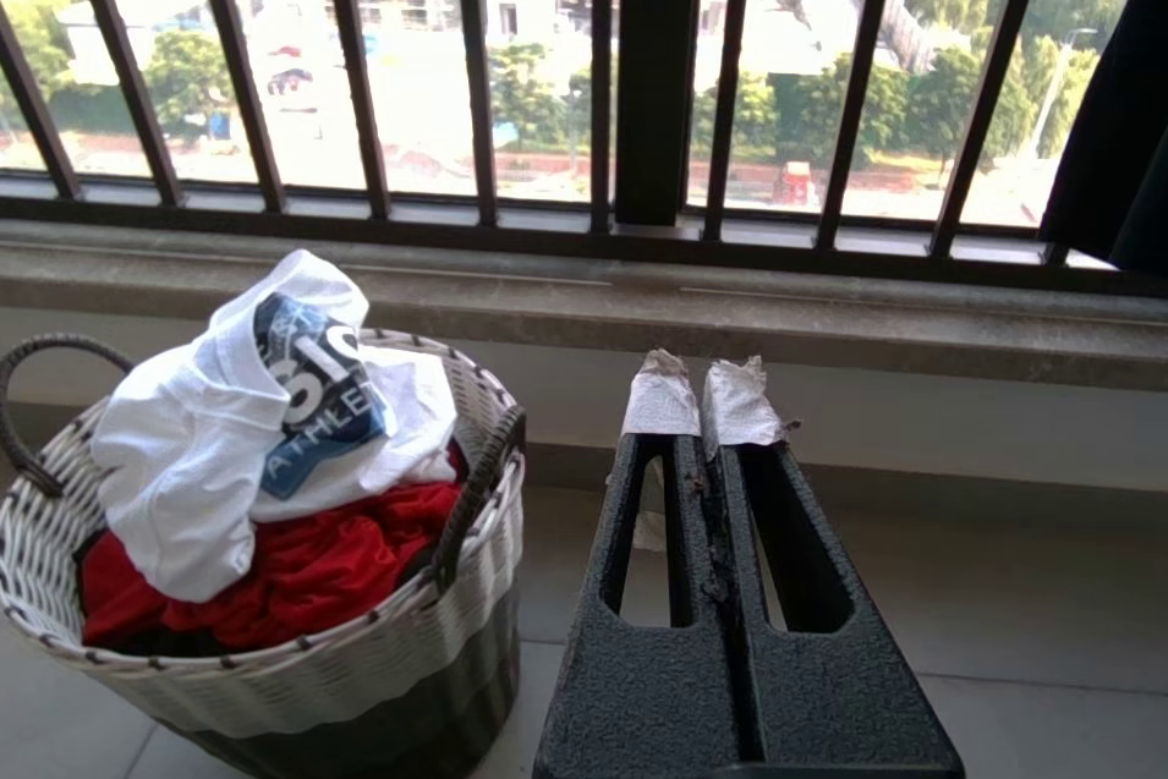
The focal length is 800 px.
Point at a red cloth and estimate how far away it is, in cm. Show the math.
Position in the image: (329, 558)
Opposite edges: (265, 524), (284, 641)
Apparent size = sqrt((284 - 265)^2 + (641 - 524)^2) = 119 px
True size ≈ 7.5 cm
Depth = focal length * true size / apparent size = 800 * 7.5 / 119 = 50.4 cm
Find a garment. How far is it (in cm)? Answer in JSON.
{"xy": [269, 421], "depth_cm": 50.6}
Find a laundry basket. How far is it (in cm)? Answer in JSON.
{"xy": [351, 714], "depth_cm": 56.4}
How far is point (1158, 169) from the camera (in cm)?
37.1
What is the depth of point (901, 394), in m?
0.902
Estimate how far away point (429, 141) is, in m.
0.905
